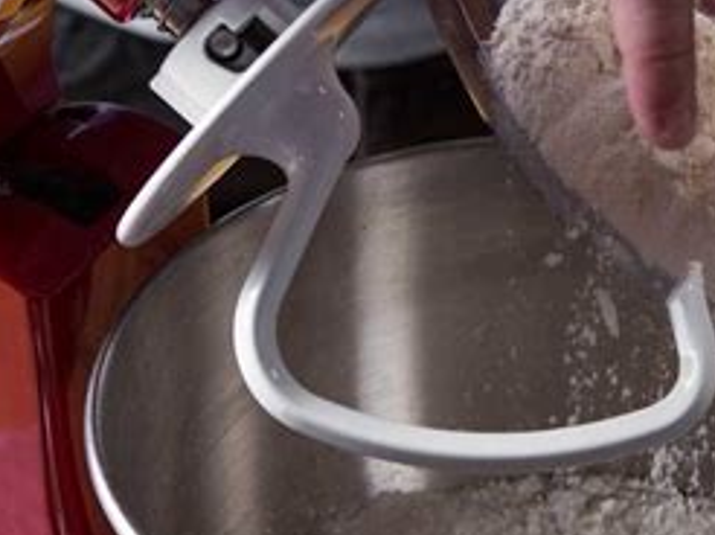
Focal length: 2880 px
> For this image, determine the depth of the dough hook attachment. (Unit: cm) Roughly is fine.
66 cm.
